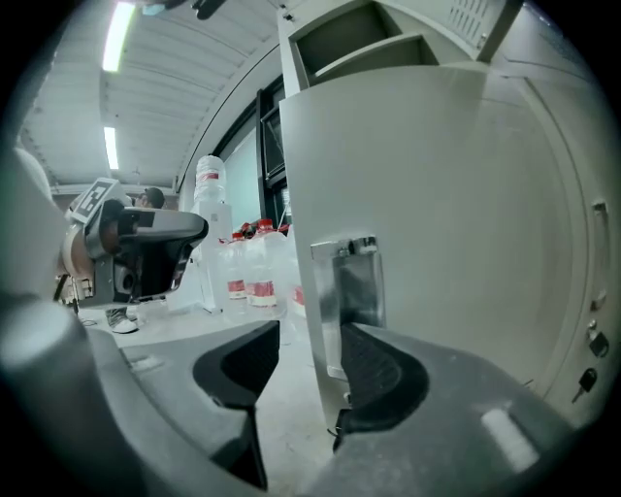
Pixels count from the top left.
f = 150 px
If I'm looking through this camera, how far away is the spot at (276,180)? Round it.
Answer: Close to 1.24 m.
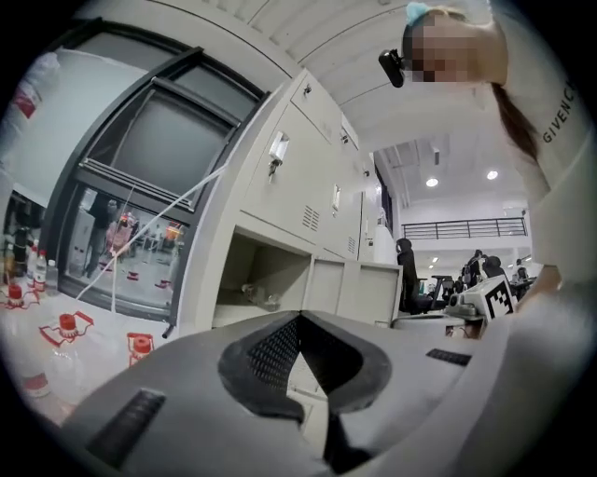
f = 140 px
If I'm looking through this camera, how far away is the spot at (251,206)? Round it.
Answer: Close to 0.29 m.
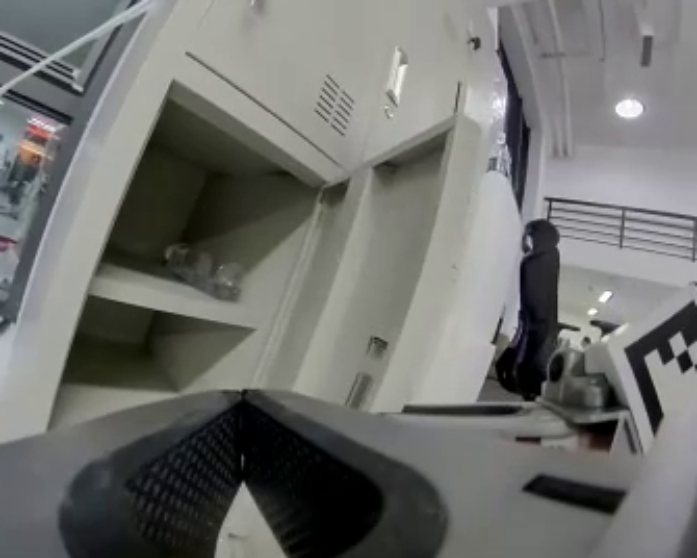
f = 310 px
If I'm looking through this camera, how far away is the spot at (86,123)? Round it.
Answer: Close to 0.59 m.
